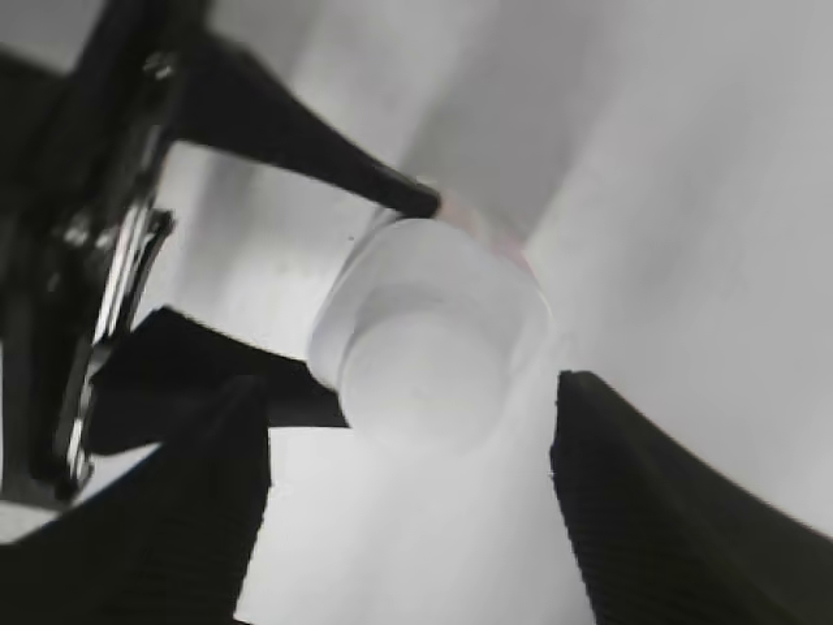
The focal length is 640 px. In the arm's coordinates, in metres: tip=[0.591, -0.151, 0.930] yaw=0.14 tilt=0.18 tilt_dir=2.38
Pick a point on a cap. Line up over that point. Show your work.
Cap: pixel (424, 363)
Where the gripper would land: (422, 372)
Gap right in the image ≈ 0.000 m
Gap up in the image ≈ 0.002 m
Image right, in the arm's axes = (cos(yaw), sin(yaw)) = (cos(0.14), sin(0.14)) = (0.990, 0.140)
Image up, in the arm's axes = (-sin(yaw), cos(yaw)) = (-0.140, 0.990)
Move = gap right × image right + gap up × image up = 0.000 × (0.990, 0.140) + 0.002 × (-0.140, 0.990) = (0.000, 0.002) m
New position = tip + move = (0.591, -0.151) + (0.000, 0.002) = (0.591, -0.149) m
Distance to move = √(0.000² + 0.002²) = 0.002 m
Lined up to begin with (within 0.02 m)? 0.002 < 0.02, so yes
